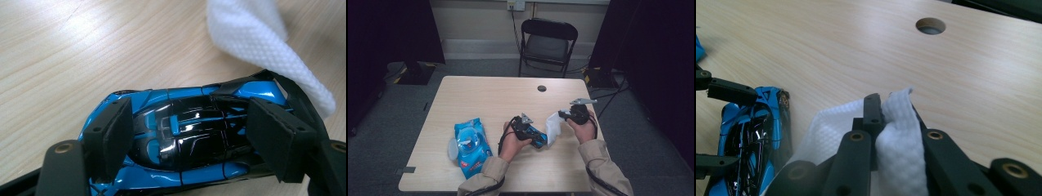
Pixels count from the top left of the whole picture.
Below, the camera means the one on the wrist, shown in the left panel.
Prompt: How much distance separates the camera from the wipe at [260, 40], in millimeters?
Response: 95 mm.

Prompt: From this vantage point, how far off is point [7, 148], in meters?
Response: 0.121 m.

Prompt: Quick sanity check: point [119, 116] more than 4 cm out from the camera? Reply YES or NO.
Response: YES.

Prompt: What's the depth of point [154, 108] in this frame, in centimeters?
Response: 11.3 cm.

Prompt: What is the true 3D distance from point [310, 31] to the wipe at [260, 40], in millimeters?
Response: 160 mm.

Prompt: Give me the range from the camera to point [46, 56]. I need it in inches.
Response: 6.4 in.

